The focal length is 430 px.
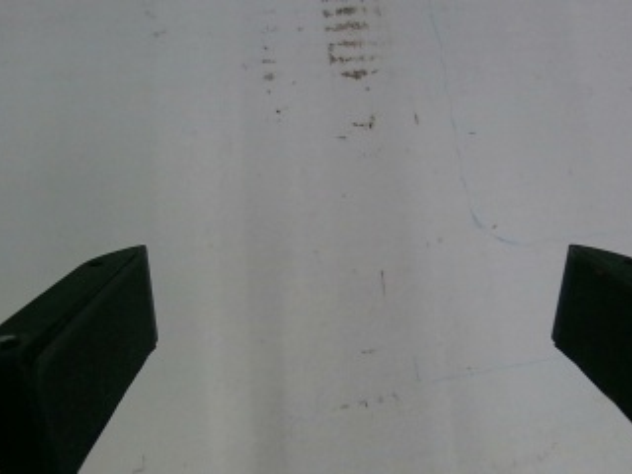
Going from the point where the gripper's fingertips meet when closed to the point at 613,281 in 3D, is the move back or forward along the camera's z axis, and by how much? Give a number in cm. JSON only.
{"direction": "back", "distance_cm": 3.4}

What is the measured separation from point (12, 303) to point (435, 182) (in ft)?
0.794

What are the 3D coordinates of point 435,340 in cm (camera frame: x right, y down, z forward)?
(7.0, 6.1, 25.1)

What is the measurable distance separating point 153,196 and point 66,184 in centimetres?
4.5

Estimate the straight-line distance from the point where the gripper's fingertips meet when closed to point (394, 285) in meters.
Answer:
0.146

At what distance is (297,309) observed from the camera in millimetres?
239

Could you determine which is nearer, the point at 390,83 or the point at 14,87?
the point at 14,87

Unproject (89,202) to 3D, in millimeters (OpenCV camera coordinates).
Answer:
(-120, -18, 227)

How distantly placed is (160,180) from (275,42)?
11.1cm

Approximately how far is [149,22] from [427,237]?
0.209 meters

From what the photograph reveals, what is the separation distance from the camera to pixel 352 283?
247 mm

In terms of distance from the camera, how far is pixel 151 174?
23.6cm

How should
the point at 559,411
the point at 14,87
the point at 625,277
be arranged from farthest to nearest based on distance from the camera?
the point at 559,411, the point at 14,87, the point at 625,277

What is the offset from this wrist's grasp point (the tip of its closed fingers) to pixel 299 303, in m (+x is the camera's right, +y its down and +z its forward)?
(-0.018, 0.030, 0.127)

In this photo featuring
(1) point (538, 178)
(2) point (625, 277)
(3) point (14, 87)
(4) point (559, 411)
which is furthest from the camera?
(1) point (538, 178)

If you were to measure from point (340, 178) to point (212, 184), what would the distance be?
7.5 cm

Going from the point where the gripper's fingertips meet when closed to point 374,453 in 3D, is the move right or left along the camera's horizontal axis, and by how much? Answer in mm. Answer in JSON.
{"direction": "right", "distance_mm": 23}

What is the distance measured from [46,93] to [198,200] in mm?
101

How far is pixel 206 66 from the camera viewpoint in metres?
0.253

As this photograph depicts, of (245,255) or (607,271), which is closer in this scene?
(607,271)

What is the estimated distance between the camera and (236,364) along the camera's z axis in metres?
0.228

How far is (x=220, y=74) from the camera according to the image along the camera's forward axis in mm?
253

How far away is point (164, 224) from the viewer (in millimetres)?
233

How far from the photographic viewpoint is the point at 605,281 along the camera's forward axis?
81 mm

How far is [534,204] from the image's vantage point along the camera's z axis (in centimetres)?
28.0

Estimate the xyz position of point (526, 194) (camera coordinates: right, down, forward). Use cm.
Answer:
(13.7, -2.8, 28.0)

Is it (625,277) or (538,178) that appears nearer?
(625,277)
